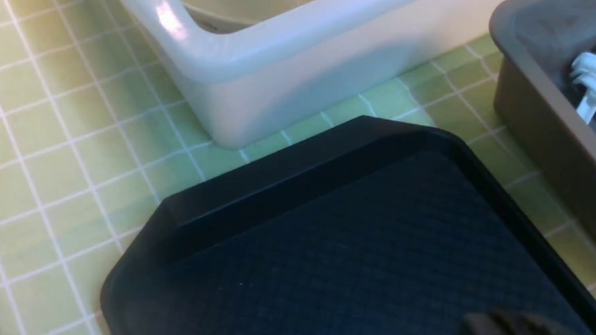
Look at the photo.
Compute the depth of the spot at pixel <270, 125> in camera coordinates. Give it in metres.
0.458 metres
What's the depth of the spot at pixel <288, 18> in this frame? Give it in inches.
14.6 inches
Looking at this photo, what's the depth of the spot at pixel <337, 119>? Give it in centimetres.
48.2 centimetres
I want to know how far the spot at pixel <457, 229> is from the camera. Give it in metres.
0.444 metres
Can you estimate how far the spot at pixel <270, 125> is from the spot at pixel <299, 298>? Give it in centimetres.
13.0 centimetres
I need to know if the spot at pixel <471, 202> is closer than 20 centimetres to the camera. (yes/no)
no
